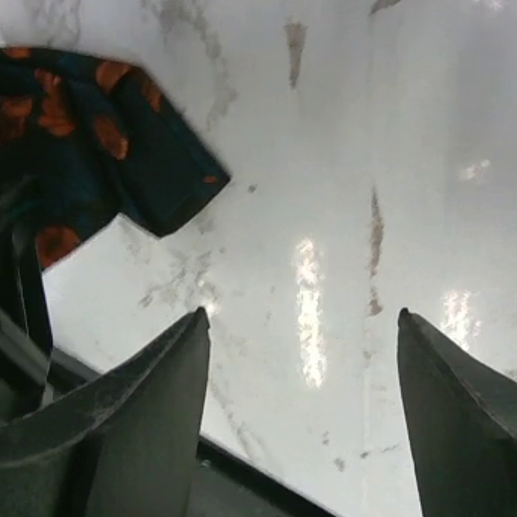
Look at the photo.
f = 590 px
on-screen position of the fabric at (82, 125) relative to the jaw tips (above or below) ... Above
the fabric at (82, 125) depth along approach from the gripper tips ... 114 millimetres
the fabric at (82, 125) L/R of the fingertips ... Left
